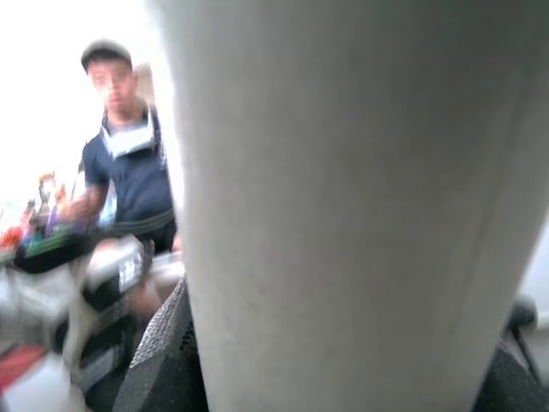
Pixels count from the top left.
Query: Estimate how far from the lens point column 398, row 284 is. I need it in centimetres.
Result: 4.8 centimeters.
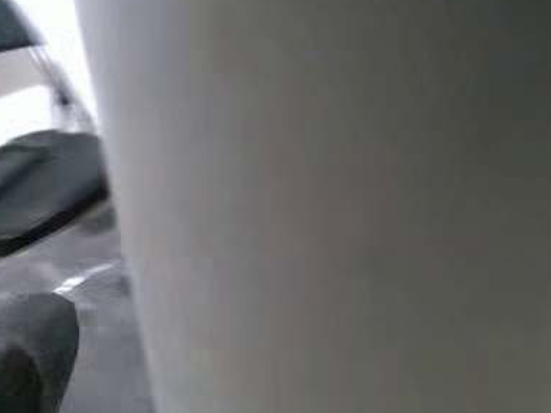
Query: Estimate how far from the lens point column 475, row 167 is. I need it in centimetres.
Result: 7.7 centimeters.
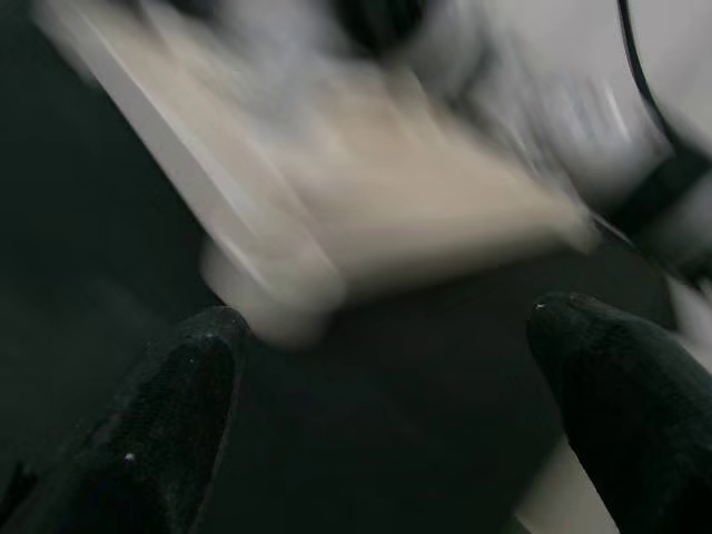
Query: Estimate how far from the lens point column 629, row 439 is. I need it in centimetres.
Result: 6.7 centimeters.
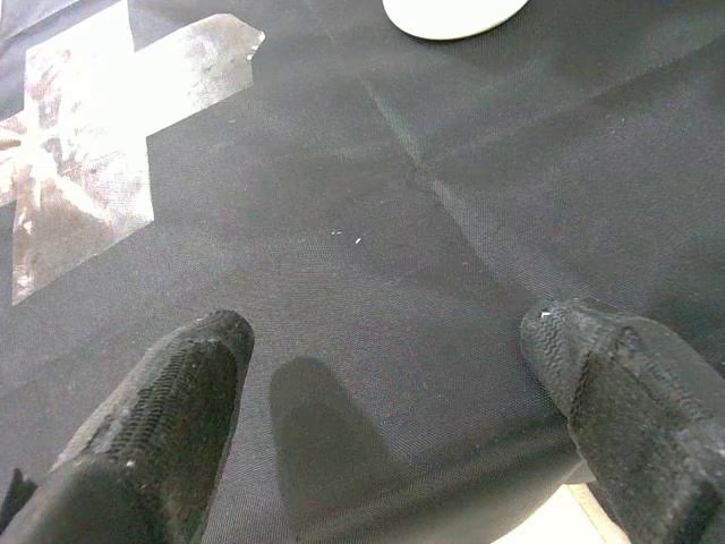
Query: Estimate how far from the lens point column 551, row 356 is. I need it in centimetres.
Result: 9.3 centimeters.
